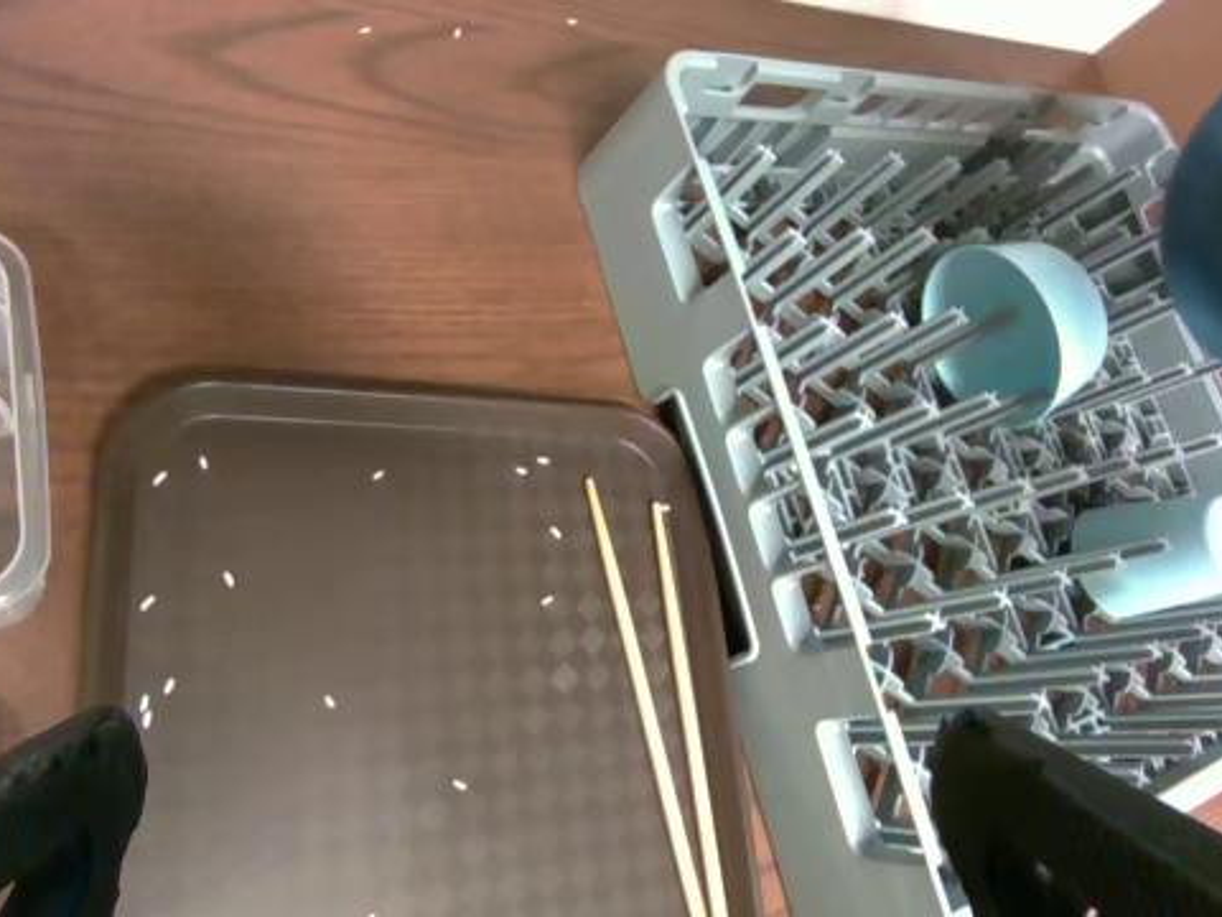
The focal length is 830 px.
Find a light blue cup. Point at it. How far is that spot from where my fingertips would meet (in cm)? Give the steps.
Where the fingertips would meet: pixel (535, 752), depth ≈ 9.5 cm
Light blue cup: pixel (1022, 289), depth ≈ 47.7 cm
Ahead = object depth - fingertip depth = 47.7 - 9.5 = 38.2 cm
Right of the fingertips ≈ 27.9 cm
Down from the fingertips ≈ -13.3 cm
Distance = √(ahead² + right² + down²) = √(38.2² + 27.9² + (-13.3)²) = 49.1 cm
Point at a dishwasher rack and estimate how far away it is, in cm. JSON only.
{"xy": [805, 370], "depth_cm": 52.0}
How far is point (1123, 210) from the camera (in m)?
0.671
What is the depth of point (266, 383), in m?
0.396
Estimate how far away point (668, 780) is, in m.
0.409
